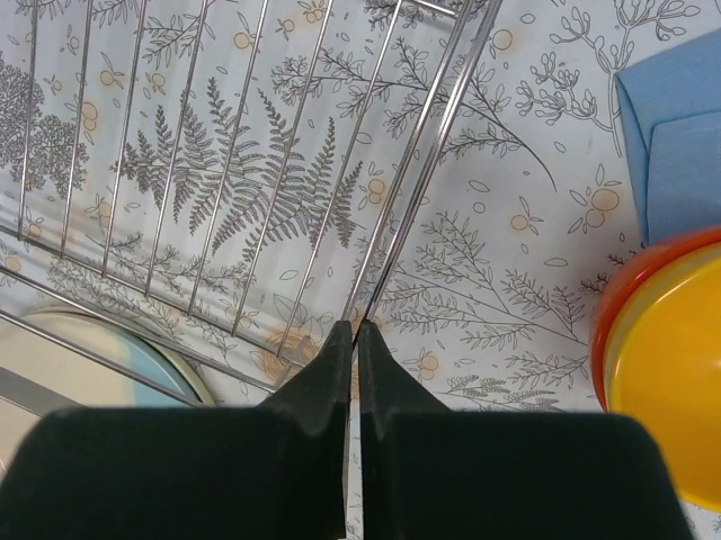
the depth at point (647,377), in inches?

Close to 8 in.

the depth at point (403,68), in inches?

Close to 9 in.

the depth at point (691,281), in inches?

Close to 6 in.

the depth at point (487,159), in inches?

Close to 9 in.

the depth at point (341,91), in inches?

Close to 9 in.

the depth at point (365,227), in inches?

Close to 10 in.

